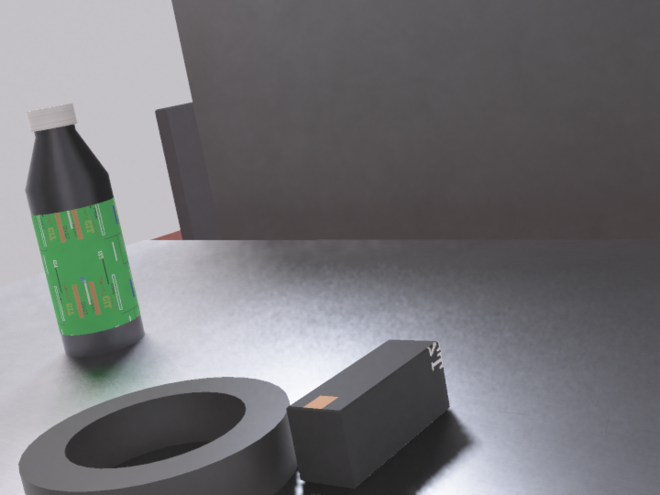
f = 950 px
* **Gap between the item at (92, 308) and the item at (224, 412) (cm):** 17.6
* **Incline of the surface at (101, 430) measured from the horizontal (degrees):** 90
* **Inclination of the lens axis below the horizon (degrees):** 11
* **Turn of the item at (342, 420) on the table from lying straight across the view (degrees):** 55
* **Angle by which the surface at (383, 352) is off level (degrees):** 0
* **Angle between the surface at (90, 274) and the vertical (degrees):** 0
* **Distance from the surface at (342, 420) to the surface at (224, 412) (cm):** 8.9
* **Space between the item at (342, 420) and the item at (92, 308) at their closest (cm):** 25.0
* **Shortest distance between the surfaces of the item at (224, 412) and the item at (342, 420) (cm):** 0.6
